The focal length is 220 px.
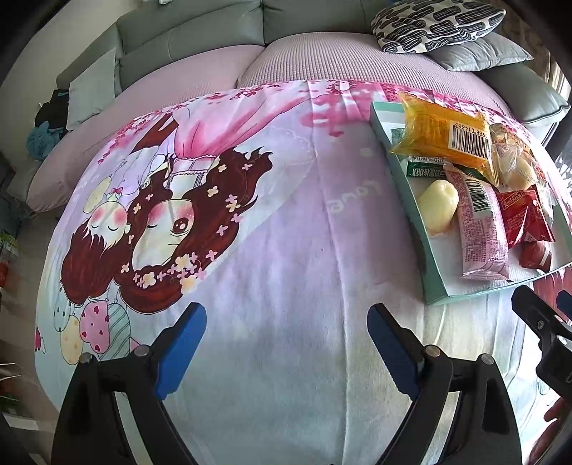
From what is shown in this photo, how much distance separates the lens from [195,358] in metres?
0.145

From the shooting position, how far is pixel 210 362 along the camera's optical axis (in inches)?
5.62

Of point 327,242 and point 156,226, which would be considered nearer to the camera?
point 327,242

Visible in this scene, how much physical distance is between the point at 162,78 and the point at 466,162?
0.832 meters

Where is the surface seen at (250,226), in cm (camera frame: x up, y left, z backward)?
(1.7, 3.0, -18.7)

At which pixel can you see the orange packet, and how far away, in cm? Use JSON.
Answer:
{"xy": [446, 137], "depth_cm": 12.2}

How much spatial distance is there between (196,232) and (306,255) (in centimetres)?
10.4

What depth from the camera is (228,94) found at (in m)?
0.311

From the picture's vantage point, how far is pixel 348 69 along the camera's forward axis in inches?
12.55

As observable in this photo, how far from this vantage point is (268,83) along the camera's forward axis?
0.316 metres

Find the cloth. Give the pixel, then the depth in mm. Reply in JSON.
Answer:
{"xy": [271, 229], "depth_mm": 184}

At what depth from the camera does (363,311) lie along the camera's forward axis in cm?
14.4

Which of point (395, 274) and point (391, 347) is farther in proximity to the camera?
point (395, 274)

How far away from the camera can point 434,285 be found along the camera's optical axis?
0.124m

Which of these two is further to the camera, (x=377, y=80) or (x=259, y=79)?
(x=259, y=79)

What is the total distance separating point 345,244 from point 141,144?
0.345m

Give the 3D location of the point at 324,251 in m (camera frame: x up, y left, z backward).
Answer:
(-0.004, -0.030, -0.168)

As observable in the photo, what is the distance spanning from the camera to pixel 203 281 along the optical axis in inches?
6.78

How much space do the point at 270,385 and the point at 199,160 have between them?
0.245 meters

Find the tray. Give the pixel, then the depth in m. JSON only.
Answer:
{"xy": [434, 271], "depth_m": 0.123}
